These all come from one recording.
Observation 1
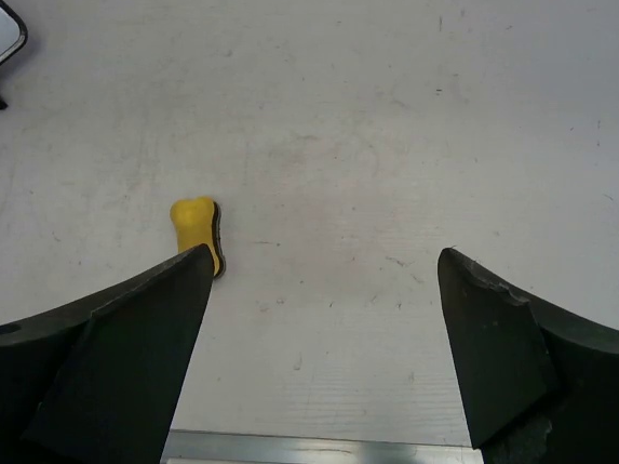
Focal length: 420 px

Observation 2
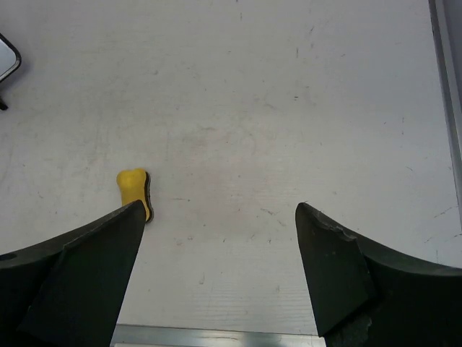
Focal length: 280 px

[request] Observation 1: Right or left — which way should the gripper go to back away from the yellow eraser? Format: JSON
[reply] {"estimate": "right"}
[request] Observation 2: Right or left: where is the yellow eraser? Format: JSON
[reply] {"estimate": "left"}
